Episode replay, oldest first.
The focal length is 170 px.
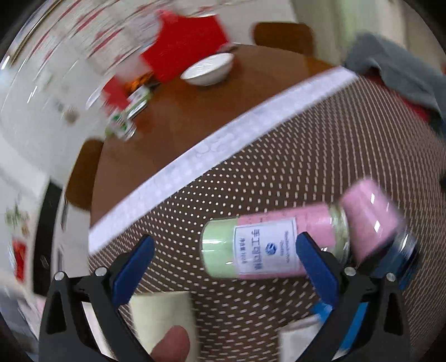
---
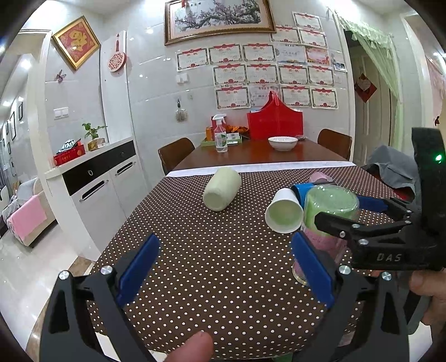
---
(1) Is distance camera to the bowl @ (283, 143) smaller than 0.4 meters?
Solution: no
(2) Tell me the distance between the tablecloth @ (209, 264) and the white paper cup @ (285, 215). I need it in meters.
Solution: 0.172 meters
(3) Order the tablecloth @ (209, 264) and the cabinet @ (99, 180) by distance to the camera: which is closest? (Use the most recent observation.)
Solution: the tablecloth
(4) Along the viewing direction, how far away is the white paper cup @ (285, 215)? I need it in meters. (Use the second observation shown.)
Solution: 0.322 meters
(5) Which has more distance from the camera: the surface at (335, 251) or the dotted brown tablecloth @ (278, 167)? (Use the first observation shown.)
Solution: the dotted brown tablecloth @ (278, 167)
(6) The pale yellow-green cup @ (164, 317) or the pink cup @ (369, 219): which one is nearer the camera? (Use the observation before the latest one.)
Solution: the pink cup
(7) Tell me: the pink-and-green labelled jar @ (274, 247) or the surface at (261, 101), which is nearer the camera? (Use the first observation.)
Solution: the pink-and-green labelled jar @ (274, 247)
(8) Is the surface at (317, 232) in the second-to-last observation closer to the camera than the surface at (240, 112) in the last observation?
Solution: yes
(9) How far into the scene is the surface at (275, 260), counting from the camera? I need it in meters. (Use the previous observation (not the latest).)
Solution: 0.127 meters
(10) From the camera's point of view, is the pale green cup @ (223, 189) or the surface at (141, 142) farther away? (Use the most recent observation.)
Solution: the surface at (141, 142)
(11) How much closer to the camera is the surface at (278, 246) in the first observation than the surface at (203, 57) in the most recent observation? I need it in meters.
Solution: 1.024 meters
